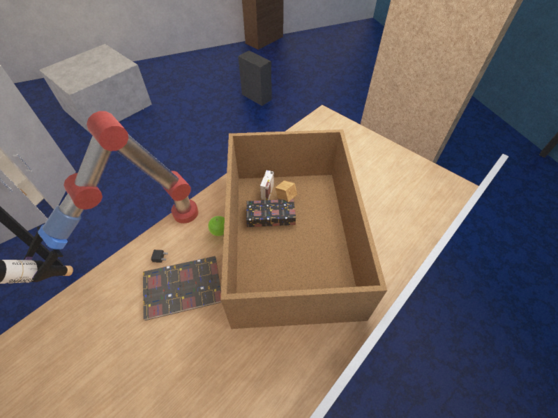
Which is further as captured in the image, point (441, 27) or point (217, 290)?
point (441, 27)

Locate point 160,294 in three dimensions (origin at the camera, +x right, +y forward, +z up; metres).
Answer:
(-0.362, 1.001, -0.260)

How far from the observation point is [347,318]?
93.9 cm

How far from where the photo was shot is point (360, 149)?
4.635 feet

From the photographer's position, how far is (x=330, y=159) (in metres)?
1.248

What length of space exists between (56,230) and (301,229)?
728 mm

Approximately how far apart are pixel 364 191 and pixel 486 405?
1312 mm

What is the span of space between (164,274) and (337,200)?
25.96 inches

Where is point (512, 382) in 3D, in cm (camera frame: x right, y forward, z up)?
(120.5, 169.7, -89.9)

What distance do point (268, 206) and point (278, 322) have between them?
40.9 cm

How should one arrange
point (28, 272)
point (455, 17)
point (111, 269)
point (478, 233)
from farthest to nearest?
1. point (478, 233)
2. point (455, 17)
3. point (111, 269)
4. point (28, 272)

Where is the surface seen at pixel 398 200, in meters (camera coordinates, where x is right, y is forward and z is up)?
(0.453, 1.243, 0.033)

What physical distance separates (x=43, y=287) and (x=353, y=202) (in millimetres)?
2005

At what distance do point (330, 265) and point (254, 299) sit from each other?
1.213 feet

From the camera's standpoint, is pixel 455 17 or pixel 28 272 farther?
pixel 455 17

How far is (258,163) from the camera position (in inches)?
48.91

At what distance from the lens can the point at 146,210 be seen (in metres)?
2.365

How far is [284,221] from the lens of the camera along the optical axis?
113.9 centimetres

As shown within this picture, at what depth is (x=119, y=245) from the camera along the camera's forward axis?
7.179ft

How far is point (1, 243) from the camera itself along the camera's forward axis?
219.2 cm

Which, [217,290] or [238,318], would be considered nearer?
[238,318]

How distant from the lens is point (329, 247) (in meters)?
1.113

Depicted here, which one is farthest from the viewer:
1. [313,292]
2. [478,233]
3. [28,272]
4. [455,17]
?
[478,233]
